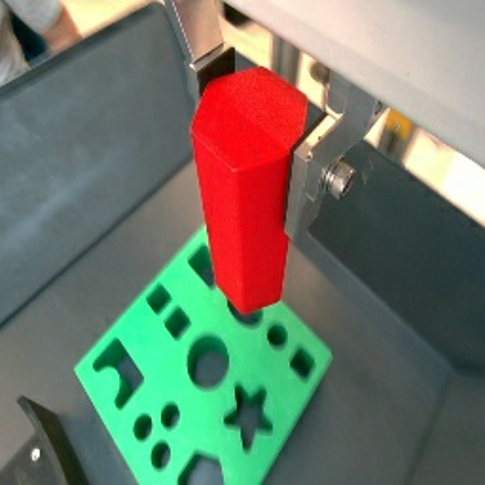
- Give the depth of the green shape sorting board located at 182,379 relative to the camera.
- 357 mm
